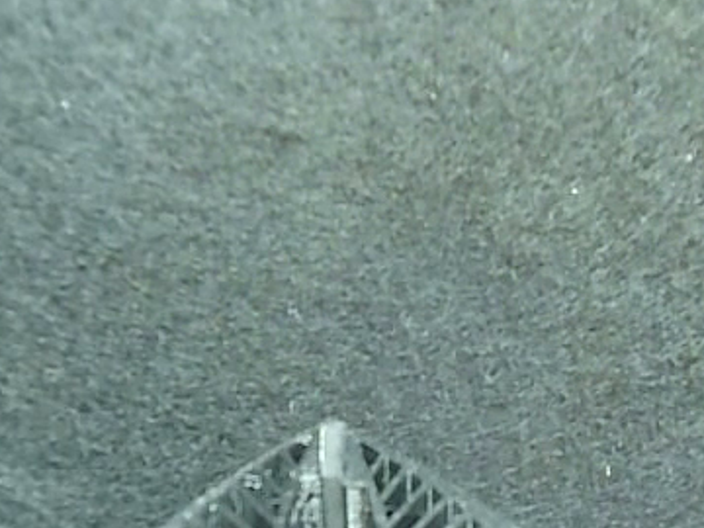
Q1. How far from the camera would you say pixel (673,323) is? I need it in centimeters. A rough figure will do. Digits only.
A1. 13

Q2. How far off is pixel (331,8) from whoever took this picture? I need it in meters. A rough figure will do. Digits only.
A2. 0.14

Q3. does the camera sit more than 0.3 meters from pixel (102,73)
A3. nope

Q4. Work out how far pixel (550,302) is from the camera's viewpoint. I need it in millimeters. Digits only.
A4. 134

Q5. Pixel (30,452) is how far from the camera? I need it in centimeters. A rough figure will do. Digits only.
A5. 14

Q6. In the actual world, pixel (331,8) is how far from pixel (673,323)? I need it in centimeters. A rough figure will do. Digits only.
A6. 7

